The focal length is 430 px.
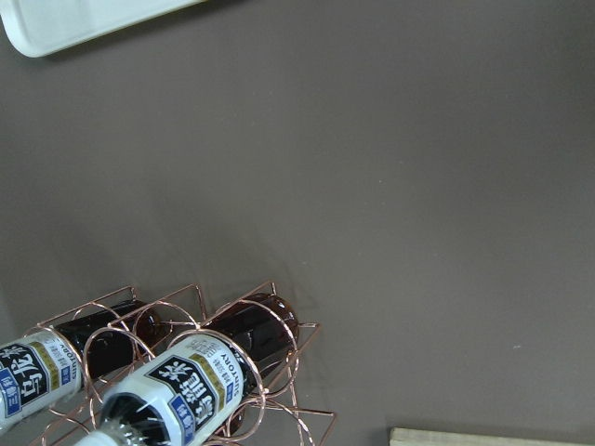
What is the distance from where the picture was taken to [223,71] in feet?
1.255

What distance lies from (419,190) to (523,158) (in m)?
0.079

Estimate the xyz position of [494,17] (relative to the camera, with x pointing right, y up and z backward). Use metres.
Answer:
(0.139, 0.146, -0.305)

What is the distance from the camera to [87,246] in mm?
488

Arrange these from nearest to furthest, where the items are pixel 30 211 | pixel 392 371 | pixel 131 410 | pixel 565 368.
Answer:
pixel 131 410
pixel 565 368
pixel 392 371
pixel 30 211

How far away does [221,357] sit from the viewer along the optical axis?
0.300m

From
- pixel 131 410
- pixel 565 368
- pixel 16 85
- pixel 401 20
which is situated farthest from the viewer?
pixel 16 85

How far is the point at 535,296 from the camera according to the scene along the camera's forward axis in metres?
0.342

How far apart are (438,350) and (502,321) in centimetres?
6.0

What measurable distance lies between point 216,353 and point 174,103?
0.238 meters

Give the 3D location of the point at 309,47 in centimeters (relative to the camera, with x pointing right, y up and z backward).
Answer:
(0.9, 14.3, -35.3)

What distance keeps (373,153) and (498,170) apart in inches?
3.82

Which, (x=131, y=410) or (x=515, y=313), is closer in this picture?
(x=131, y=410)

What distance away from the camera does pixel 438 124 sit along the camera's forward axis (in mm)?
335

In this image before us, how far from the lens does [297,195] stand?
0.388m

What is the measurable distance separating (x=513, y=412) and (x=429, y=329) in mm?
101

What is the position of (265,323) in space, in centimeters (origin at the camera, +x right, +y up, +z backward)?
(-2.8, -8.6, -36.3)

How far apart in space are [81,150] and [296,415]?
359 millimetres

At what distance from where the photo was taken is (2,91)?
47.4cm

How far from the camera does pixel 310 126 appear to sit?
0.369 metres

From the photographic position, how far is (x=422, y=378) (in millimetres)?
392

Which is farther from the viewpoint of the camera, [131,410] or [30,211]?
[30,211]

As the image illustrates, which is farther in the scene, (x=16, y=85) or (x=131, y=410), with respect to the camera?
(x=16, y=85)
